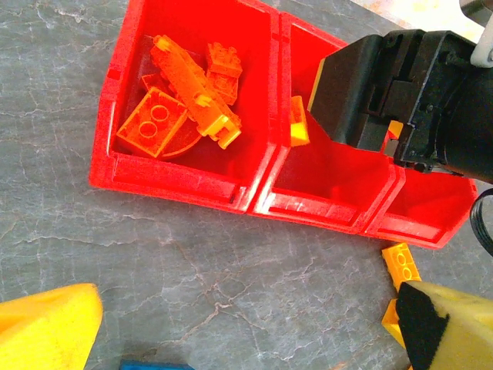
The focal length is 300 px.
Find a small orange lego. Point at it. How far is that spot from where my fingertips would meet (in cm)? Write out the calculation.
Where the fingertips would meet: pixel (246, 297), depth: about 9.4 cm
Small orange lego: pixel (159, 115), depth: about 22.9 cm
Forward = object depth - fingertip depth = 22.9 - 9.4 = 13.5 cm
Right of the fingertips: about -6.4 cm
Down from the fingertips: about -8.8 cm
Total distance = sqrt(forward^2 + right^2 + down^2) = sqrt(13.5^2 + (-6.4)^2 + (-8.8)^2) = 17.3 cm
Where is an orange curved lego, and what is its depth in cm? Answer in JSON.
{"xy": [218, 122], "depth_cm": 21.7}
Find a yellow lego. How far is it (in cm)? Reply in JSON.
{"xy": [397, 257], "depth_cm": 33.0}
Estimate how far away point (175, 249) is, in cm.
24.4
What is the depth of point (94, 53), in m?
0.27
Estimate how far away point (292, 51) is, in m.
0.30
